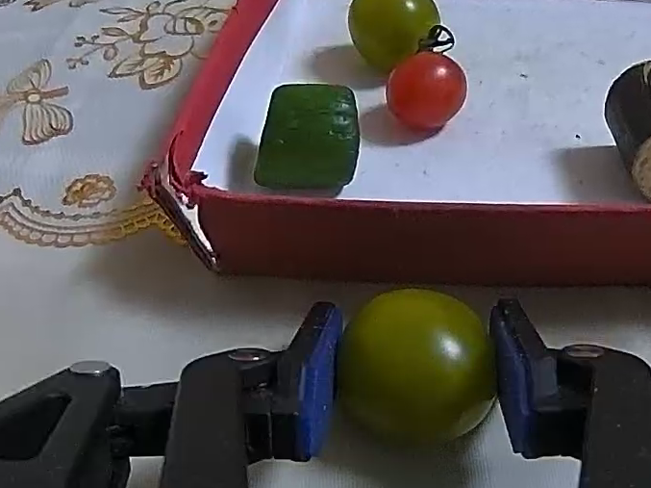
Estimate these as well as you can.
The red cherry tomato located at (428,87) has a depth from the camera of 233 mm.
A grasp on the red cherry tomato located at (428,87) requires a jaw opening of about 27 mm.
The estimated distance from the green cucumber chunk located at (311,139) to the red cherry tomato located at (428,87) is 48 mm.
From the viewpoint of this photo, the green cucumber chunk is 204 mm away.
